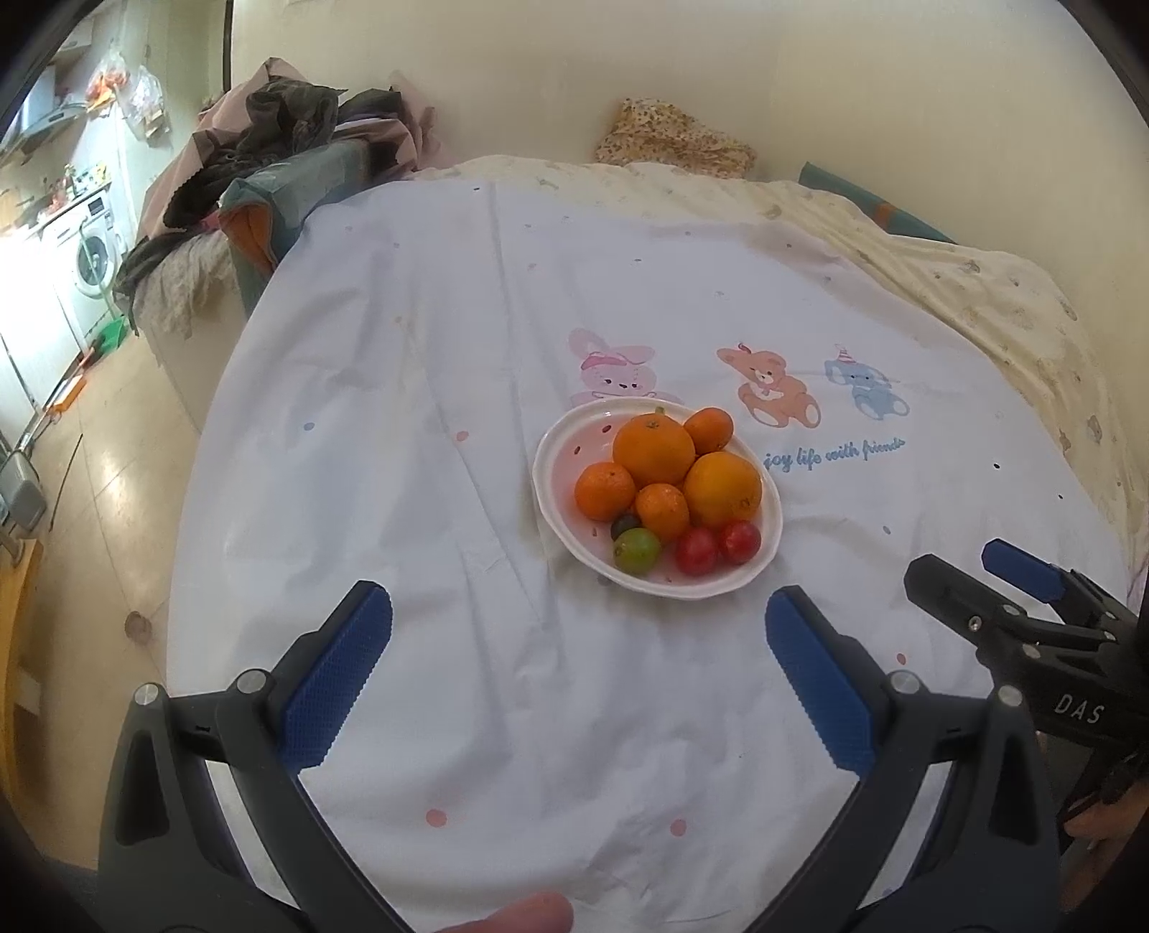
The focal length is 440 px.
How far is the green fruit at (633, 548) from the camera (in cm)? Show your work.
Physical size ≈ 3.0 cm
Edges: (618, 538), (655, 563)
Apparent size = √((655 - 618)² + (563 - 538)²) = 45 px
Distance from the camera = focal length × physical size / apparent size = 440 × 3.0 / 45 = 29.3 cm
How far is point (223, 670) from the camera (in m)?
0.18
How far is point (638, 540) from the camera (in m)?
0.29
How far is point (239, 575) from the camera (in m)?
0.22
